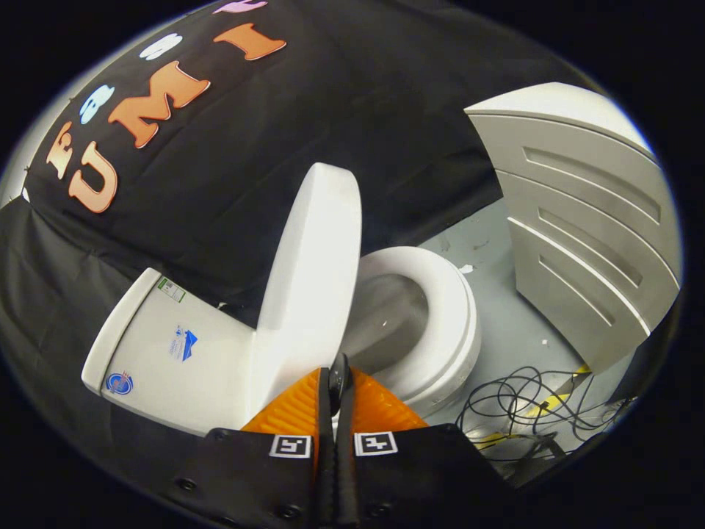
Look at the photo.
What's the distance from my viewpoint to point (216, 233)?
A. 38.4 inches B. 60.2 inches C. 94.2 inches D. 24.5 inches
A
closer to camera: point (490, 226) or the white ceramic toilet tank at pixel (172, 353)?
A. the white ceramic toilet tank at pixel (172, 353) B. point (490, 226)
A
Does the camera see point (260, 144) at a greater distance than point (237, 270)?
A. Yes B. No
B
Give me the depth of point (165, 383).
A. 10.9 inches B. 5.3 inches
A
Need depth of point (203, 414) from the camera.
A. 5.5 inches B. 11.5 inches
B
